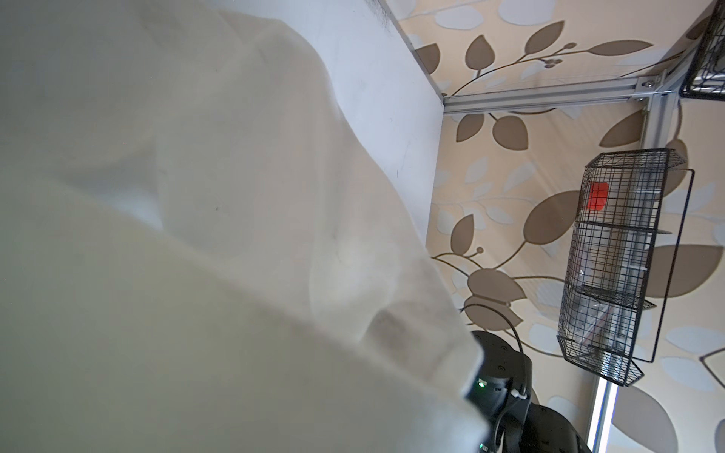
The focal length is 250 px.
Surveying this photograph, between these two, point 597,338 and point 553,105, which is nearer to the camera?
point 597,338

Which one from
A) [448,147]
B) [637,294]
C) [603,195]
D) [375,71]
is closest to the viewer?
[375,71]

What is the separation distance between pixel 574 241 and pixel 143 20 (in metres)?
0.699

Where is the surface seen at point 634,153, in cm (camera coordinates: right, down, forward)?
(44.2, -11.1, 40.9)

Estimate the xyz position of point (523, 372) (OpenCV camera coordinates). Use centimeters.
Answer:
(17.9, 15.1, 27.9)

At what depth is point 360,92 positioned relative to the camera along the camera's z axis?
333 millimetres

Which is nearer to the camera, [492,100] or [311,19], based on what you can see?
[311,19]

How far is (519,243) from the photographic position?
623 millimetres

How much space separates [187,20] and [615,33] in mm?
575

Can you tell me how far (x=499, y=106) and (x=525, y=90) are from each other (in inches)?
2.34

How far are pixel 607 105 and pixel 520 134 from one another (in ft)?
0.522

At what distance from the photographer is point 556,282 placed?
583 millimetres

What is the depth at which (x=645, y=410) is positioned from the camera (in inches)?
20.01

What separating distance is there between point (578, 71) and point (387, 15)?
410 millimetres

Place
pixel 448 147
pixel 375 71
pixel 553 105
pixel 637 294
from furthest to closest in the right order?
pixel 448 147
pixel 553 105
pixel 637 294
pixel 375 71

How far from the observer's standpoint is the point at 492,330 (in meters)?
0.655

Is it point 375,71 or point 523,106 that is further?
point 523,106

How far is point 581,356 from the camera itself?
49.0cm

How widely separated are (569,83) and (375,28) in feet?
1.546

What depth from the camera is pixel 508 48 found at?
0.455 metres

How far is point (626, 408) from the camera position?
1.708 ft

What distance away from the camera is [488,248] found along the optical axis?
2.162ft

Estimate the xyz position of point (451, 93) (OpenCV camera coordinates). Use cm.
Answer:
(23.0, -31.8, 65.1)
